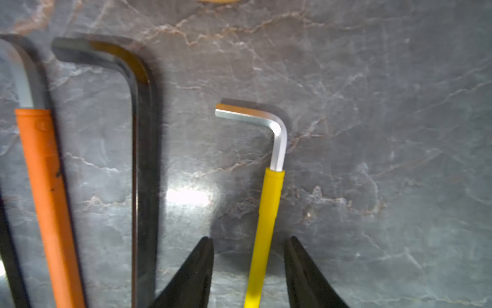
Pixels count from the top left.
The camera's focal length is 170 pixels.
how far is the orange hex key away from the gripper tips -> About 11.1 cm.
